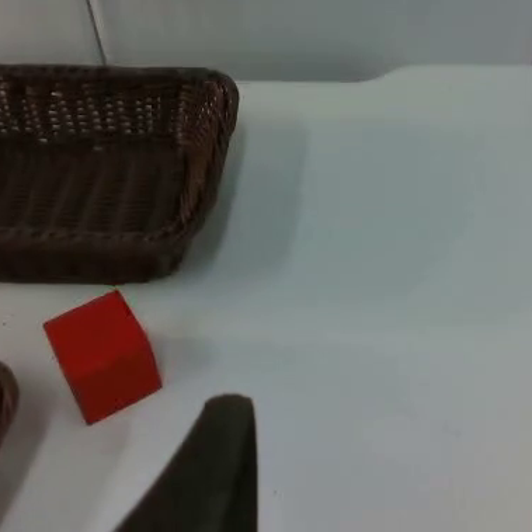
Would you say the red cube at <101, 355> is wider than 3 cm? Yes.
Please tell me the depth of the red cube at <101, 355> as seen from the camera. 49.1 cm.
